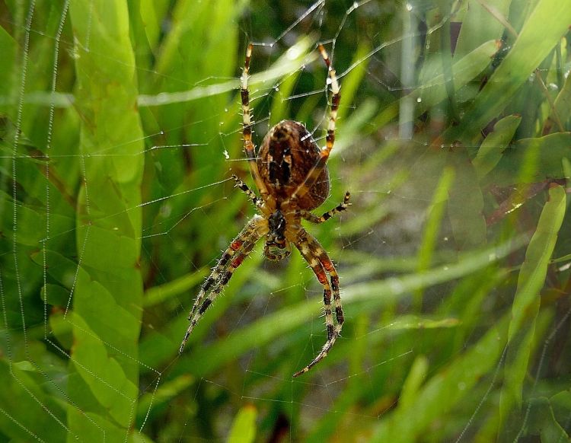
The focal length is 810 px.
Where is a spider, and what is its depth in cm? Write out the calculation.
Pixel: (284, 208)
Opposite edges: (293, 374), (320, 46)
Apparent size = √((320 − 293)² + (374 − 46)²) = 329 px
Physical size ≈ 3.2 cm
Depth = focal length × physical size / apparent size = 810 × 3.2 / 329 = 7.9 cm
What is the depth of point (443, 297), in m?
0.084
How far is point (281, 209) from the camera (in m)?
0.081
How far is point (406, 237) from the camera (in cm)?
9.1
